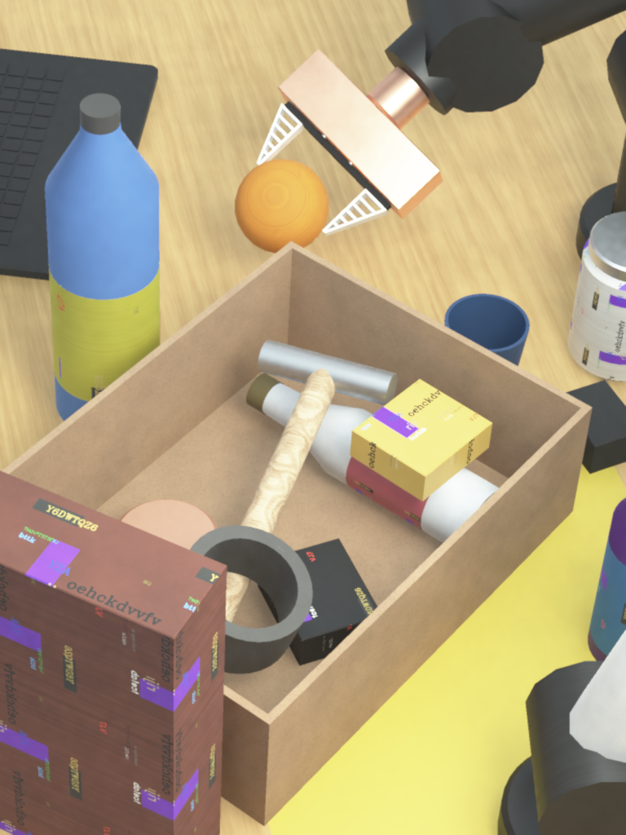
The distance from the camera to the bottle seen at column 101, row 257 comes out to 1.73 m.
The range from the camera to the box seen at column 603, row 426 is 1.86 m.
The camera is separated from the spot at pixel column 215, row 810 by 1.56 m.
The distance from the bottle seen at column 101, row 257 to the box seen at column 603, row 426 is 0.44 m.
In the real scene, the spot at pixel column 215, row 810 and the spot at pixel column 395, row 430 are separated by 0.36 m, point to point.
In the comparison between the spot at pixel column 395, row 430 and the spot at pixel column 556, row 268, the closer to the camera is the spot at pixel column 395, row 430.
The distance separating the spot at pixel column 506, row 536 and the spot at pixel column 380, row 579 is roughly 0.11 m.
